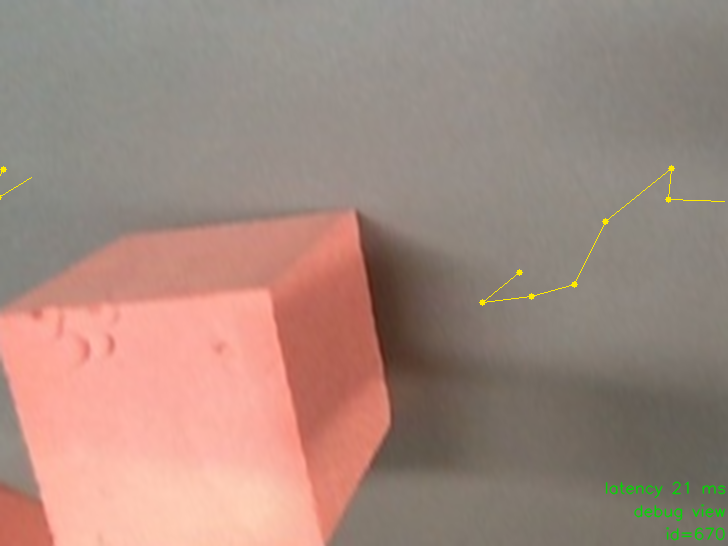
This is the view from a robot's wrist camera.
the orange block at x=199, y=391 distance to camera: 21.7 cm
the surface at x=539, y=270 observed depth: 25.1 cm
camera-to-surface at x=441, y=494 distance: 27.9 cm
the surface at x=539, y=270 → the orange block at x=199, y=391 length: 8.7 cm
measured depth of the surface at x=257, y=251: 23.5 cm
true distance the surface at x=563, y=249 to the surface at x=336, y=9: 7.9 cm
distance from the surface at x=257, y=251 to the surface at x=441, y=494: 9.0 cm
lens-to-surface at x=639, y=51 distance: 22.7 cm
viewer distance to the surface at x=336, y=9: 24.3 cm
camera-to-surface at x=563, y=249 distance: 24.8 cm
